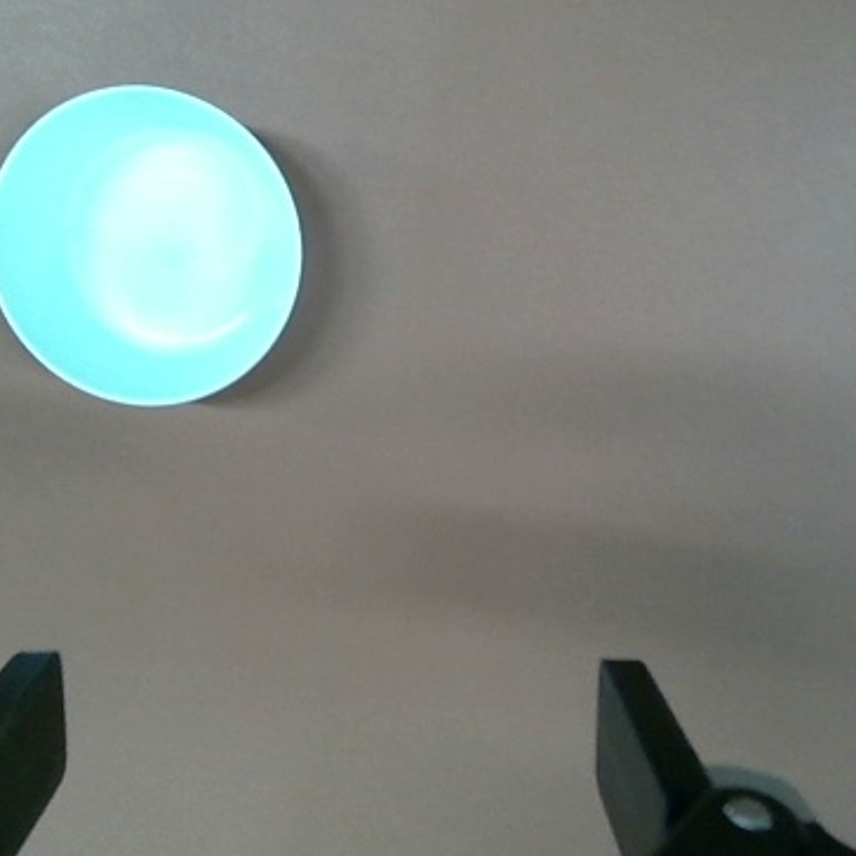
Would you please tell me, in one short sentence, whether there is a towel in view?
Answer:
No, there is no towel in view.
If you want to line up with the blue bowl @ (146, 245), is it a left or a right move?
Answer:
left
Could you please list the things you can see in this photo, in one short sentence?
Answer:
I can see a light turquoise bowl and two dark gripper fingers over a plain grey-brown surface.
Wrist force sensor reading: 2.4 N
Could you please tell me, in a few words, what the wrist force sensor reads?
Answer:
It reads 2.4 N.
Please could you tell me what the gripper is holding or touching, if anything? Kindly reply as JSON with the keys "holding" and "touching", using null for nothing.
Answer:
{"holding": null, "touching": null}
